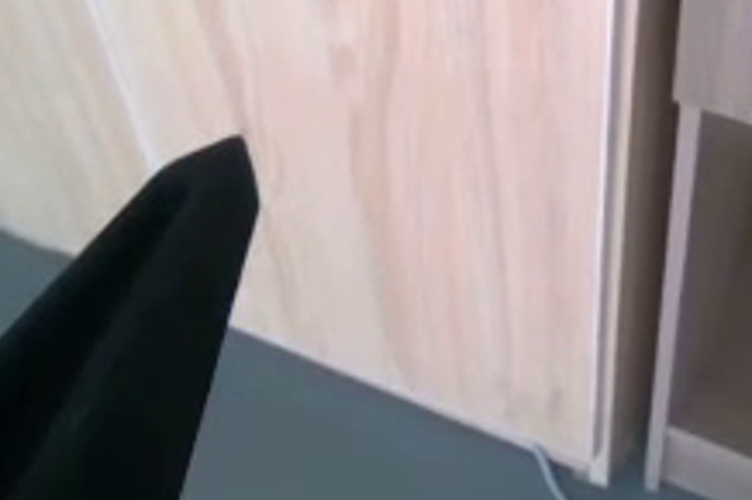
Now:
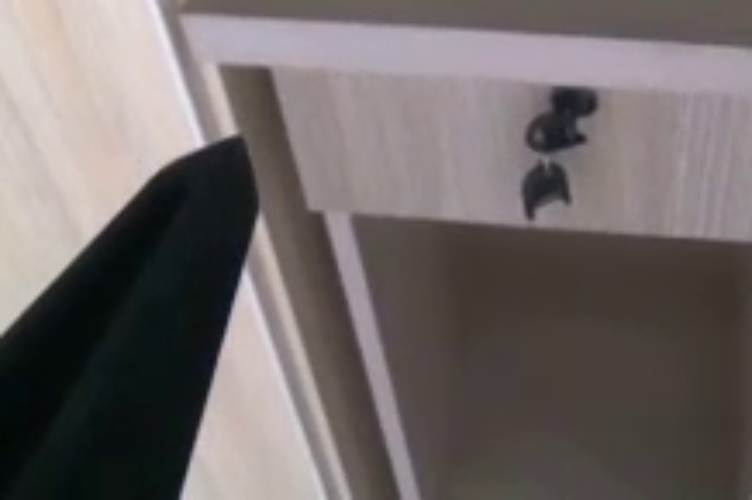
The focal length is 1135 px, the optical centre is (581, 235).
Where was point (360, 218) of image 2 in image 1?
[709, 118]
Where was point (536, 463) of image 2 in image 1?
out of view
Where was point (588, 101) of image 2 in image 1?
out of view
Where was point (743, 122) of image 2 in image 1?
out of view
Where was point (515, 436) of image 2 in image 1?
out of view
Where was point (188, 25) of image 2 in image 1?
out of view
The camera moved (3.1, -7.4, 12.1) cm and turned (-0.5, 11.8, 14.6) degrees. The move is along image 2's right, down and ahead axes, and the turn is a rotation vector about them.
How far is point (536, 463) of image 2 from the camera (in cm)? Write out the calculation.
In image 1: out of view, so can't triangulate
Depth by eye ≈ 100.8 cm
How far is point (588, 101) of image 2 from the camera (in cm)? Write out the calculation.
In image 1: out of view, so can't triangulate
Depth by eye ≈ 52.8 cm
